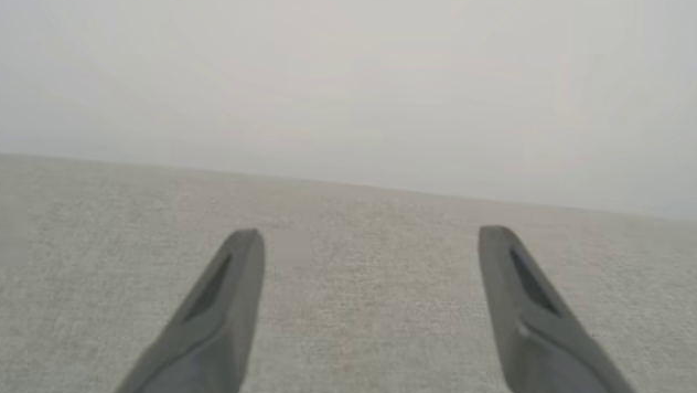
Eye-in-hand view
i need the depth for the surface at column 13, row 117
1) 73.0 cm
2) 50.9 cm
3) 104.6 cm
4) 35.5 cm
2) 50.9 cm
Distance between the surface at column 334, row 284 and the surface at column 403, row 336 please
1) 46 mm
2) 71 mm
1) 46 mm
